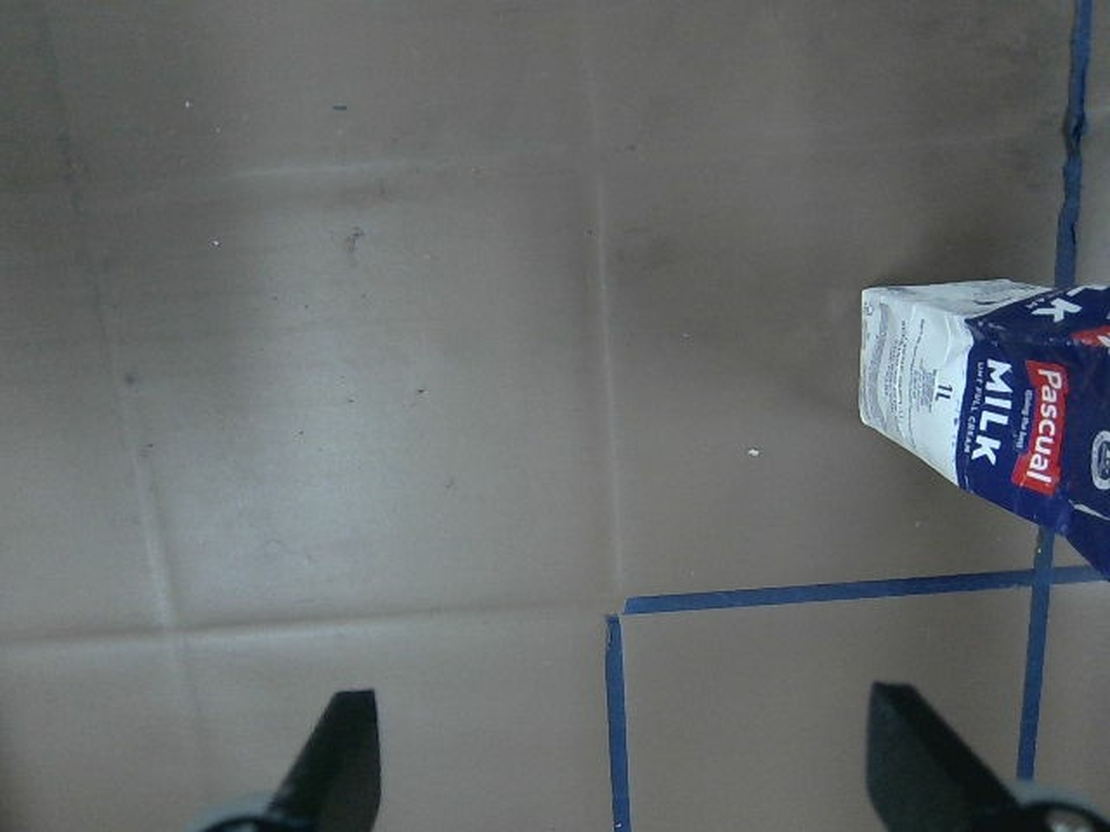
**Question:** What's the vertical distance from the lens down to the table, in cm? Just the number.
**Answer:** 40.5

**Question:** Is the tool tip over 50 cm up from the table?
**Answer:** Nope.

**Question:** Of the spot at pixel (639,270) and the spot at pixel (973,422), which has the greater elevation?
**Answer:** spot at pixel (973,422)

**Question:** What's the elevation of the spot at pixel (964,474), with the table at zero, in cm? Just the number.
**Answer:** 11.1

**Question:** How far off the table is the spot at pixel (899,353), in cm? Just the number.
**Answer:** 4.9

